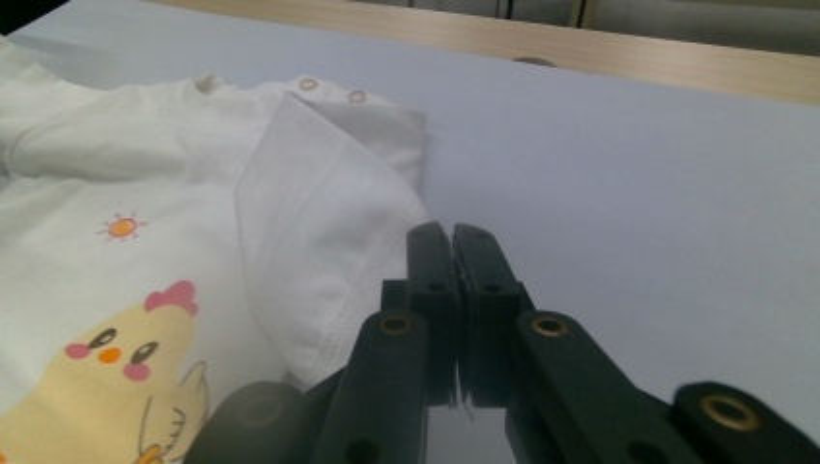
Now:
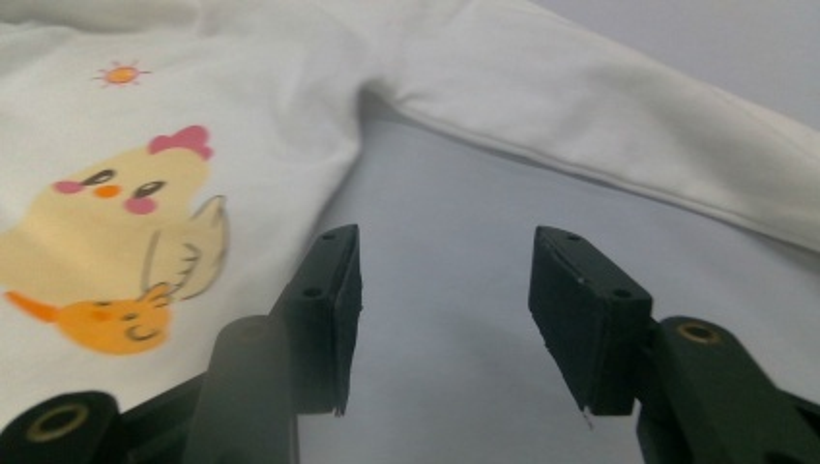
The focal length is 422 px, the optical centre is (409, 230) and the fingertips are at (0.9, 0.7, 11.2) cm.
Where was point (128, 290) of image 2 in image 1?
[127, 453]
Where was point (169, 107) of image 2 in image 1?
[161, 261]
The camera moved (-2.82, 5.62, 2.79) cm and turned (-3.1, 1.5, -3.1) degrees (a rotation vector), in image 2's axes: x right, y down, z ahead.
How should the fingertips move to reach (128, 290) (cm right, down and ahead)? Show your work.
Match in image 1: (127, 453)
Lens distortion: small
Without the rotation = (127, 453) rotated by (3.1, -1.5, 3.1) degrees = (107, 413)
Disparity in y = 413 - 290 = 123 px
Pixels from centre = 413 - 230 = 183 px
Depth = (focal length · move down - pixels from centre · move ahead) / disparity = (422 · 5.62 - 183 · 2.79) / 123 = (2371.64 - 510.57) / 123 = 1861.07 / 123 = 15.1 cm
Right of the camera ≈ -10.2 cm
Down from the camera ≈ 2.2 cm
Offset = (right, down, depth) - fingertips = (-10.2, 2.2, 15.1) - (0.9, 0.7, 11.2) = (-11.1, 1.5, 3.9) cm
Would the fingertips close on that exact spot? no
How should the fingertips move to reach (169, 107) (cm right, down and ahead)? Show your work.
Match in image 1: (161, 261)
Lens distortion: small
Without the rotation = (161, 261) rotated by (3.1, -1.5, 3.1) degrees = (146, 224)
Disparity in y = 224 - 107 = 117 px
Pixels from centre = 224 - 230 = -6 px
Depth = (focal length · move down - pixels from centre · move ahead) / disparity = (422 · 5.62 - (-6) · 2.79) / 117 = (2371.64 - (-16.74)) / 117 = 2388.38 / 117 = 20.4 cm
Right of the camera = (x - centre x) · depth / focal length = (169 - 409) · 20.4 / 422 = -11.6 cm
Down from the camera = (y - centre y) · depth / focal length = (107 - 230) · 20.4 / 422 = -5.9 cm
Offset = (right, down, depth) - fingertips = (-11.6, -5.9, 20.4) - (0.9, 0.7, 11.2) = (-12.5, -6.6, 9.2) cm
Would the fingertips close on that exact spot? no
